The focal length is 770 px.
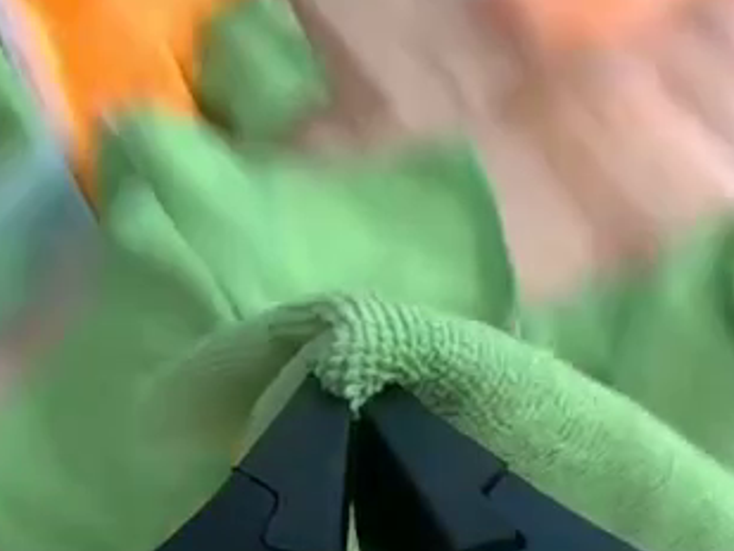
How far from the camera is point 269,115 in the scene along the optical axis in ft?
1.42

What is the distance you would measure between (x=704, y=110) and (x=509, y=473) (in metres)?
0.45

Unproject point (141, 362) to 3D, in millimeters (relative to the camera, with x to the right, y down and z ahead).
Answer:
(-109, 42, 361)

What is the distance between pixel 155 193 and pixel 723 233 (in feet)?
0.95

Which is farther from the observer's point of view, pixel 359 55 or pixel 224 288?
pixel 359 55

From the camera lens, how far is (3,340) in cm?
42.1

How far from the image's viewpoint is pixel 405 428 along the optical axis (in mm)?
86

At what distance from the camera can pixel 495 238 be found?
43.7cm

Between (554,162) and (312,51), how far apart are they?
16.3 centimetres

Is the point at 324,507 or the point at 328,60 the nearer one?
the point at 324,507

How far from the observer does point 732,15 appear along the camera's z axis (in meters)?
0.50

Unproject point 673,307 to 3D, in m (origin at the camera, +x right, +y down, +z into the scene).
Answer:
(0.150, 0.016, 0.401)

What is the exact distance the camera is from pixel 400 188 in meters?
0.45

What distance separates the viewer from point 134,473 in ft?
1.22

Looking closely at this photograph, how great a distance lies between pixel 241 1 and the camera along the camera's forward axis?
0.45m

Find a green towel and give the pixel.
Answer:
(507,404)

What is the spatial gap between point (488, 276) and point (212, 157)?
0.533 ft

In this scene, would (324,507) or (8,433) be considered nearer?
(324,507)
